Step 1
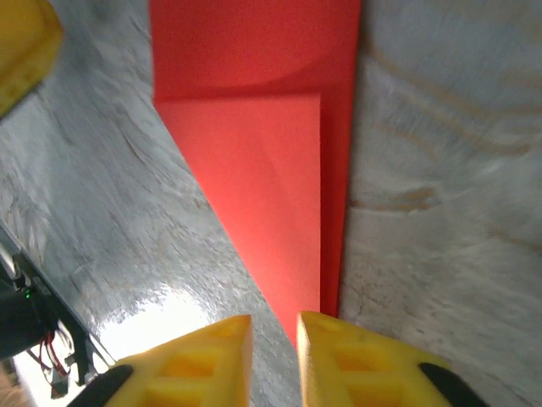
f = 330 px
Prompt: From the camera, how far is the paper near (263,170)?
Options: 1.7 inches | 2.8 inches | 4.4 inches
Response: 4.4 inches

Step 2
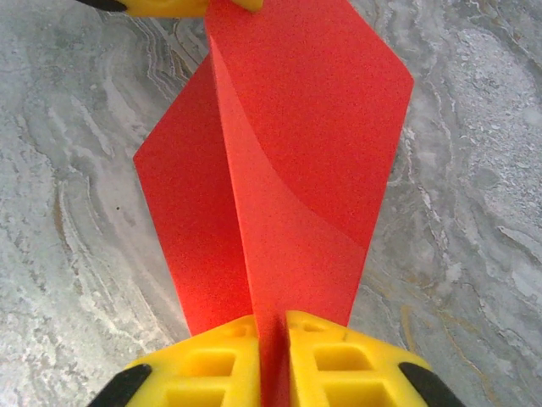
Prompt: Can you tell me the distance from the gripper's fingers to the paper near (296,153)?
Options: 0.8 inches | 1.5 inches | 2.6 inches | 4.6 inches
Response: 2.6 inches

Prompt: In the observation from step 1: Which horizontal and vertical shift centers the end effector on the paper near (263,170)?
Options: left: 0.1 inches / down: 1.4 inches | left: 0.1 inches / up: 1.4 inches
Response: left: 0.1 inches / up: 1.4 inches

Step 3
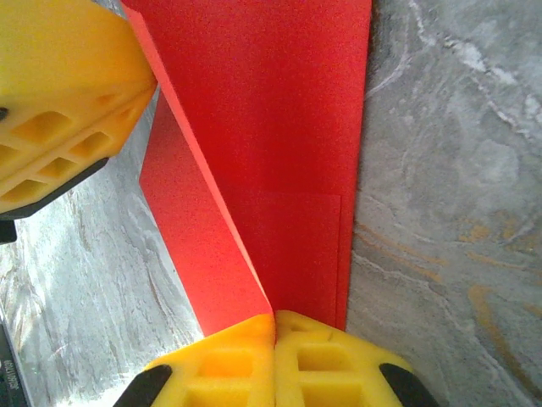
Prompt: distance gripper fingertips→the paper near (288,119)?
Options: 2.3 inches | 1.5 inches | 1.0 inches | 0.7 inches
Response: 2.3 inches

